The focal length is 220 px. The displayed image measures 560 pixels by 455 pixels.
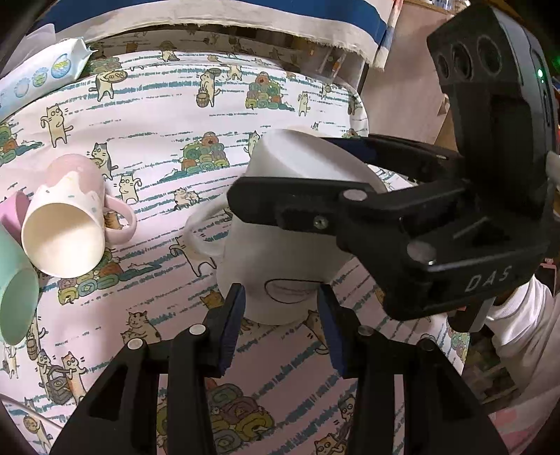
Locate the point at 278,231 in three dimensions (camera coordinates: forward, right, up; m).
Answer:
(0.092, 0.000, 0.001)

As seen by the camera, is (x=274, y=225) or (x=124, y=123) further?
(x=124, y=123)

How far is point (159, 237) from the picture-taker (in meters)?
0.187

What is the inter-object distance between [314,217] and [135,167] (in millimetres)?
265

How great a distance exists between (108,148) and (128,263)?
0.489 feet

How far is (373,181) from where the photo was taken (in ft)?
0.335

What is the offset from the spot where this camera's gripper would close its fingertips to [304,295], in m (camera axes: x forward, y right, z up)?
(-0.006, 0.015, -0.002)

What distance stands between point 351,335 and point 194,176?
0.272m

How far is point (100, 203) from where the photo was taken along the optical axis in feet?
0.461

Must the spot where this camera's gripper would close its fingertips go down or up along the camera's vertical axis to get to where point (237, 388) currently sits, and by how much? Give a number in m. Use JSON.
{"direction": "down", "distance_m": 0.067}

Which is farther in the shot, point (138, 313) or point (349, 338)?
point (138, 313)

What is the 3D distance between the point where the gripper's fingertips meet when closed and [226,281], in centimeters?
3.8

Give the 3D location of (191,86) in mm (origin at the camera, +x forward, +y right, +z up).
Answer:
(208, -109, 185)

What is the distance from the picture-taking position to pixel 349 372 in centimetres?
6.3

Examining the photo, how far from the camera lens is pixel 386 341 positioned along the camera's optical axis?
67mm

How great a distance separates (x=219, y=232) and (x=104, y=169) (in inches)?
6.93

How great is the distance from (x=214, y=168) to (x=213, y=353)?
27.9cm

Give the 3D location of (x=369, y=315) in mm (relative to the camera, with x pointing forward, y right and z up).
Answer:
(175, 83, -75)

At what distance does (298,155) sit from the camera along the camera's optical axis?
0.093 m

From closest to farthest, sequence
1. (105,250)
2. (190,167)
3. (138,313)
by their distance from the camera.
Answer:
(138,313) < (105,250) < (190,167)

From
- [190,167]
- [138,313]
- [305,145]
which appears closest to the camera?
[305,145]

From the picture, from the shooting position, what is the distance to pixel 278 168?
0.083 meters

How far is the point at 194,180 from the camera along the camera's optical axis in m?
0.268

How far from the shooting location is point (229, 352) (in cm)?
7.8

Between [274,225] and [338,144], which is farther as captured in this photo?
[338,144]

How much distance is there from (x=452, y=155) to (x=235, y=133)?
0.959ft

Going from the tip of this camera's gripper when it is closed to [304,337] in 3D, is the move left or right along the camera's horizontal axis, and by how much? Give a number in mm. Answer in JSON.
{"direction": "right", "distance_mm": 20}
